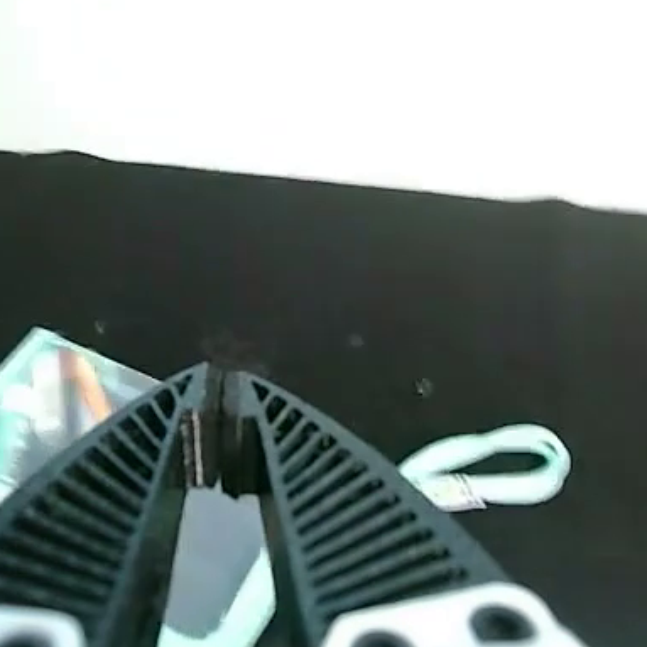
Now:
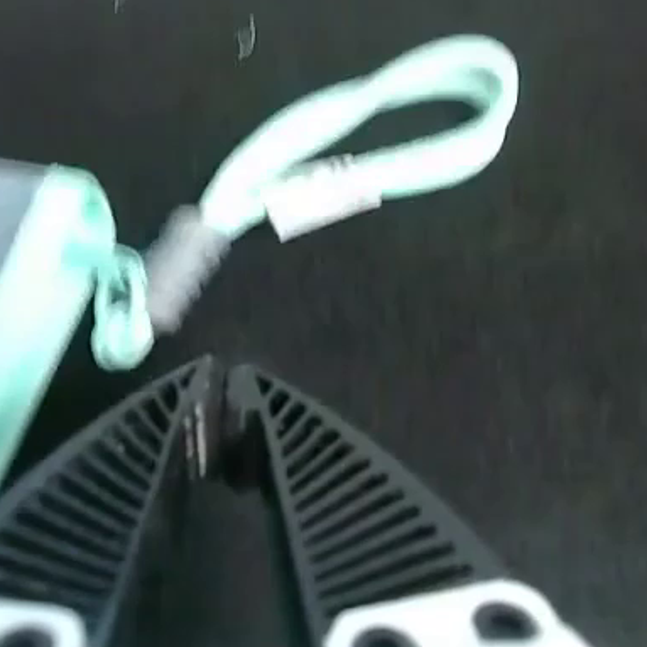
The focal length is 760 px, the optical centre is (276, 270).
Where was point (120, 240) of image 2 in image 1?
hidden
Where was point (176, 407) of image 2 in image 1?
on the gripper
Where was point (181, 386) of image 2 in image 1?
on the gripper
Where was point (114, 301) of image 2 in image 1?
hidden
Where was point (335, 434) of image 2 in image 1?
on the gripper
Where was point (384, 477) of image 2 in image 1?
on the gripper
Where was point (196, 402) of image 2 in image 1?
on the gripper
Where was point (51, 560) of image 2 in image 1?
on the gripper
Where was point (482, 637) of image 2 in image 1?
on the gripper
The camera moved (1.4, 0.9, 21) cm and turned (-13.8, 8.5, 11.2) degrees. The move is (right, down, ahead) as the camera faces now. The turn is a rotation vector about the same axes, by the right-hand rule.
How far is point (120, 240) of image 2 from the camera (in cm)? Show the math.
In image 1: hidden, so can't triangulate
Depth by eye ~ 21.9 cm
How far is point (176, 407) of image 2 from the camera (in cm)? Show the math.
In image 1: it moves with the camera, so can't triangulate
Depth by eye ~ 12.3 cm
